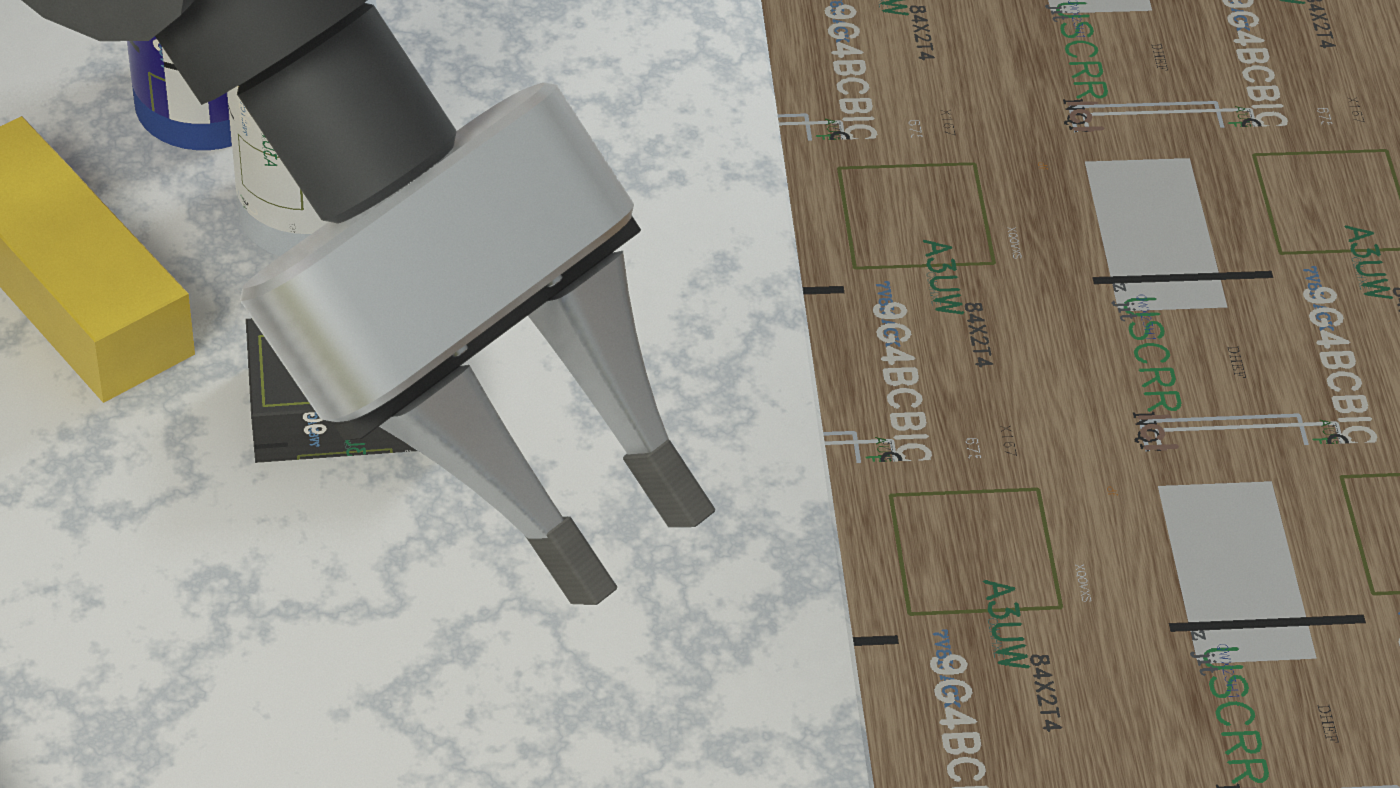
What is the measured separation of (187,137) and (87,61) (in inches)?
2.65

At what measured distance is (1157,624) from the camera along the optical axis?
2.192 metres

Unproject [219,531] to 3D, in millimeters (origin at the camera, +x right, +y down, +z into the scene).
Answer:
(-173, 50, 1222)

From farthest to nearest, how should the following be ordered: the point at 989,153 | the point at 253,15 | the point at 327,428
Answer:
the point at 989,153 > the point at 327,428 > the point at 253,15

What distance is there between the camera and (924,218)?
242.3 centimetres

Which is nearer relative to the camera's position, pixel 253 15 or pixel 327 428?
pixel 253 15

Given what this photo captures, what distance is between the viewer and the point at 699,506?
0.952 meters

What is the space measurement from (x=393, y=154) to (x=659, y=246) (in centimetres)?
42.3

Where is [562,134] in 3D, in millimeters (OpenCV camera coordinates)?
(-38, -71, 927)

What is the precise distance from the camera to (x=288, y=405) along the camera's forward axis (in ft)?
4.022

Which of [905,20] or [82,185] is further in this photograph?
[905,20]

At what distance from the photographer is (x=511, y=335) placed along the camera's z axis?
1.290 metres

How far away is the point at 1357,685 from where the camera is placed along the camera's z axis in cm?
216.6

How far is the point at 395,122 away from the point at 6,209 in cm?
40.8

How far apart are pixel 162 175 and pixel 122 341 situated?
11.7cm

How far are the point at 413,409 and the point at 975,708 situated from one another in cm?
127.2

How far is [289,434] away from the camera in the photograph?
4.044 feet

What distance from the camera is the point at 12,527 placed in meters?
1.219

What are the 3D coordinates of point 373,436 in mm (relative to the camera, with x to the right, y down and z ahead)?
(-120, 16, 1240)

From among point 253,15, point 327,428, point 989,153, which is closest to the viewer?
point 253,15

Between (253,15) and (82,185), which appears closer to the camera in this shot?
(253,15)

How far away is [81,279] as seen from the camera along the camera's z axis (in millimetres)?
1251

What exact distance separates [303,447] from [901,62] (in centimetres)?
135.0
